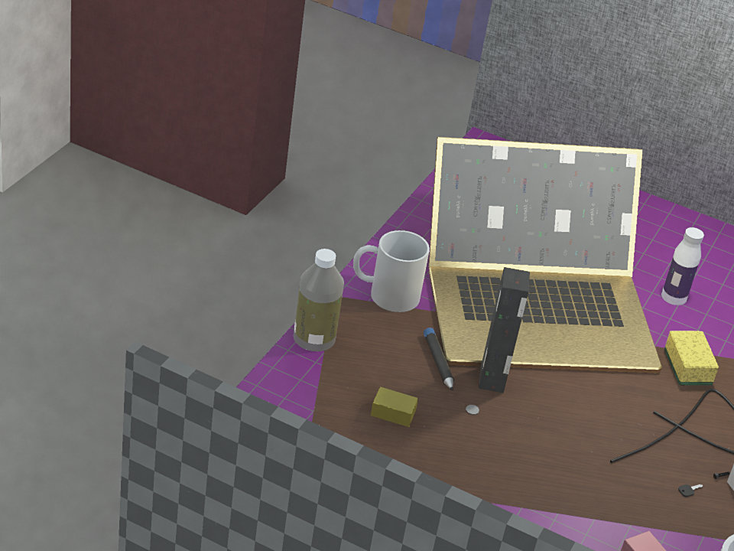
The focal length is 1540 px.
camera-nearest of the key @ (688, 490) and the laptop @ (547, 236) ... The key
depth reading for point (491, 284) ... 2.6 metres
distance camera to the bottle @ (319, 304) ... 2.3 metres
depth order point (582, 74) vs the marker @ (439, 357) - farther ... Point (582, 74)
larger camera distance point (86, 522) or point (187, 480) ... Point (86, 522)
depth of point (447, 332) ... 2.4 metres
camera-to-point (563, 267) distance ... 2.6 metres
